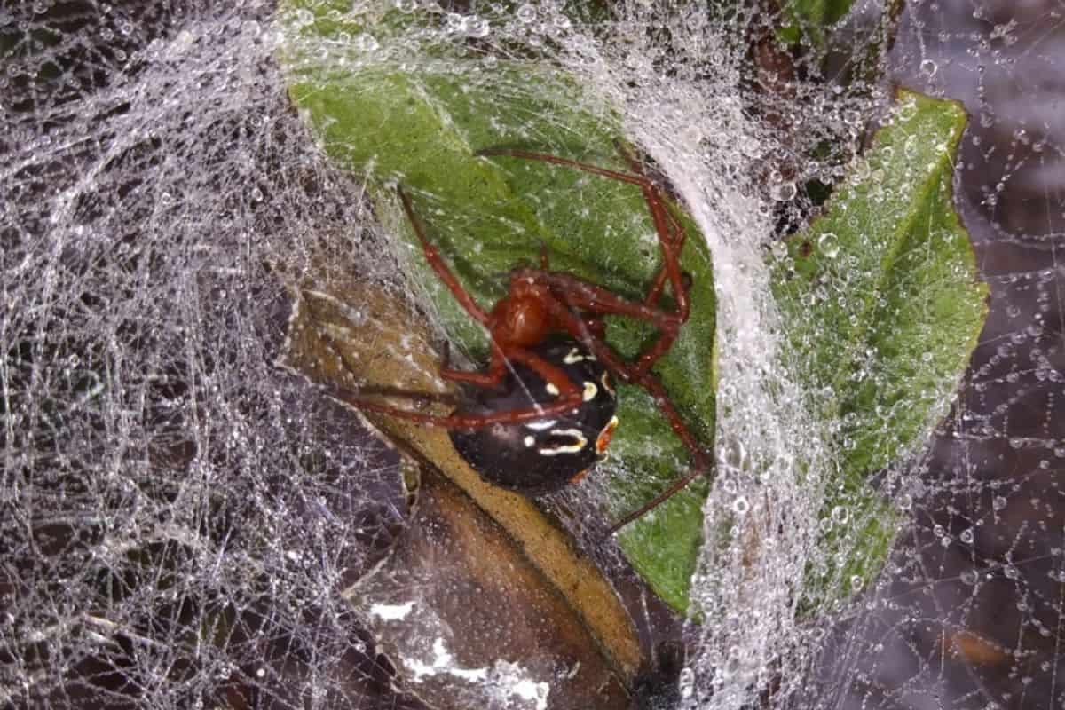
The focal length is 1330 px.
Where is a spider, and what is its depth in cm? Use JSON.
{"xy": [558, 362], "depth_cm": 6.9}
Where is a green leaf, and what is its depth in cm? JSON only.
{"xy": [884, 303], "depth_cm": 7.0}
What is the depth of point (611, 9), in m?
0.072
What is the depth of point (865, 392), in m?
0.071
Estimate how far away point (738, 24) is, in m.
0.073
